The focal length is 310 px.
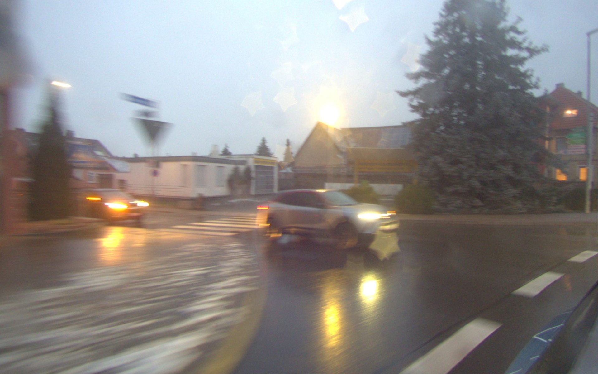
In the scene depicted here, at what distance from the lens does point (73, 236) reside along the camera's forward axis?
751cm

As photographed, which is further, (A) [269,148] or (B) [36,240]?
(A) [269,148]

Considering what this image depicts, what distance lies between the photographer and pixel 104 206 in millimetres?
12577

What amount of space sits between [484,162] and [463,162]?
3.36ft

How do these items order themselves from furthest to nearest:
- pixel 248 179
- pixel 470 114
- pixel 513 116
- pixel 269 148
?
pixel 269 148 → pixel 248 179 → pixel 470 114 → pixel 513 116

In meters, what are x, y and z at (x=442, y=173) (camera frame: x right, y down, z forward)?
(8.12, -0.55, 17.02)

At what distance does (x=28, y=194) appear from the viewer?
8.30 m

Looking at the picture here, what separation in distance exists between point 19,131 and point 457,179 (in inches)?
696

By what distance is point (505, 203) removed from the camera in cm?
1627

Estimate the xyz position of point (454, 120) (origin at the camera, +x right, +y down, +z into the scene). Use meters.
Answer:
(10.46, -3.96, 20.31)

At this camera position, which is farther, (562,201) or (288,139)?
(288,139)

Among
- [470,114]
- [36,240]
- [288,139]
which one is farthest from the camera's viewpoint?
[288,139]

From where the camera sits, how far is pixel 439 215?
1420cm

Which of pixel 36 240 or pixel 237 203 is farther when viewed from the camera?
pixel 237 203

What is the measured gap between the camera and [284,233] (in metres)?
9.25

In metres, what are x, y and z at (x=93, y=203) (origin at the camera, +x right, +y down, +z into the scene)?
(-8.13, 0.77, 12.50)

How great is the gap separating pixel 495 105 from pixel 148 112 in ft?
52.9

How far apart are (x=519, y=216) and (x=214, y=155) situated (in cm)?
2690

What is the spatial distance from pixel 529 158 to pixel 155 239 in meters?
17.5

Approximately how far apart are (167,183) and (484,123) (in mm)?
23246

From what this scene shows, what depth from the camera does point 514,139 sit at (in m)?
17.5

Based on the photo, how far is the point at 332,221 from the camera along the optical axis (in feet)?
25.9

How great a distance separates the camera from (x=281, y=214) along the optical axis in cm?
903
